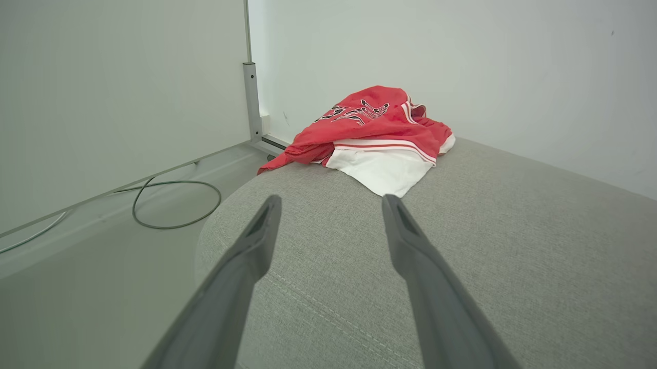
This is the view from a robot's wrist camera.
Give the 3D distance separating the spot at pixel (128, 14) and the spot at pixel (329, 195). 68.3 centimetres.
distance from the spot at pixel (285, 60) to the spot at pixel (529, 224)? 89.4 centimetres.
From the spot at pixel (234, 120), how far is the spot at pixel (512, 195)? 87.8 centimetres.
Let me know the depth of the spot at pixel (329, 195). 32.3 centimetres.
